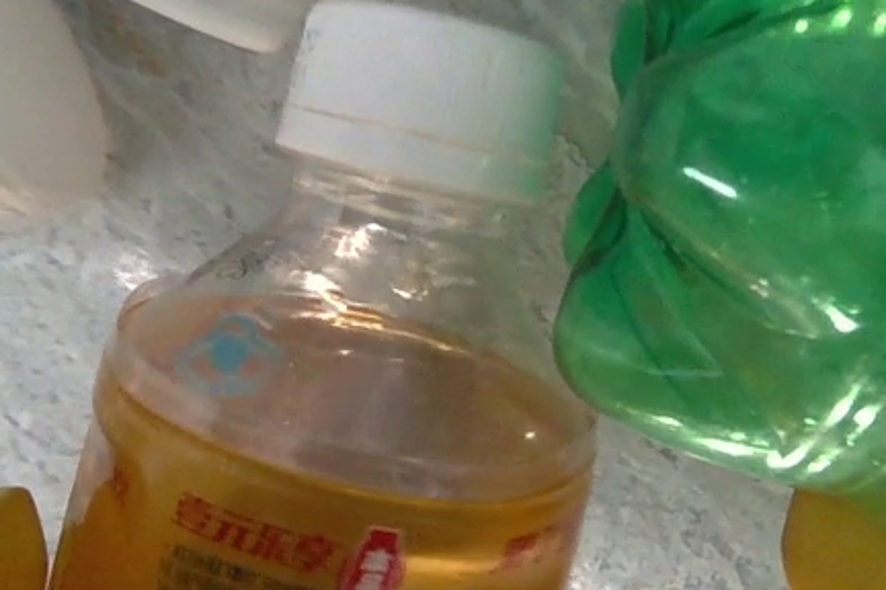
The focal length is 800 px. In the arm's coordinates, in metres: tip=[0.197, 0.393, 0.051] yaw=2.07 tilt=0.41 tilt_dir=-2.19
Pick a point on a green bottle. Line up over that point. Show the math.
Green bottle: at (802, 117)
Where the gripper would land: (415, 523)
Error right in the image ≈ 0.037 m
Error up in the image ≈ 0.045 m
Image right, in the arm's axes = (cos(yaw), sin(yaw)) = (cos(2.07), sin(2.07)) = (-0.479, 0.878)
Image up, in the arm's axes = (-sin(yaw), cos(yaw)) = (-0.878, -0.479)
Move = error right · image right + error up · image up = 0.037 · (-0.479, 0.878) + 0.045 · (-0.878, -0.479) = (-0.057, 0.011) m
Goal = tip + move = (0.197, 0.393) + (-0.057, 0.011) = (0.140, 0.404) m
Length of the move = √((-0.057)² + 0.011²) = 0.058 m
Lined up before the move (within 0.02 m)? 0.058 ≥ 0.02, so no
